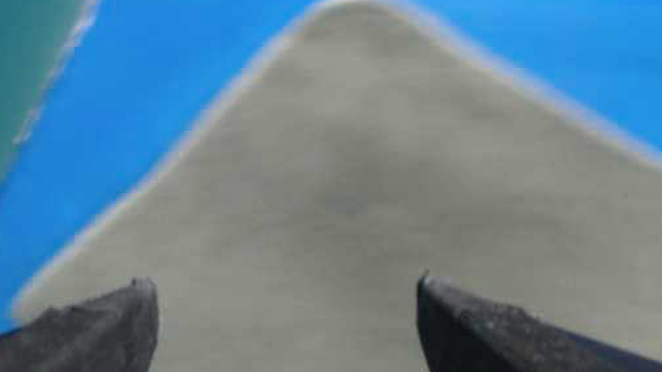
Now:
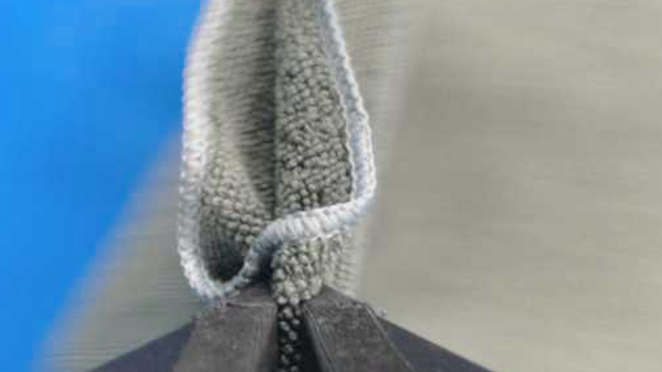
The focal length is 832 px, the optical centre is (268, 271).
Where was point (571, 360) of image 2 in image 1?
out of view
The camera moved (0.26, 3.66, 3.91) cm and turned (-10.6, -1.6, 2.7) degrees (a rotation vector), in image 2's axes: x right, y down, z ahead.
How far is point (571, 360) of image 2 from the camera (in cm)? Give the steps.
Same point in image 1: out of view, so can't triangulate
Depth by eye ≈ 26.5 cm
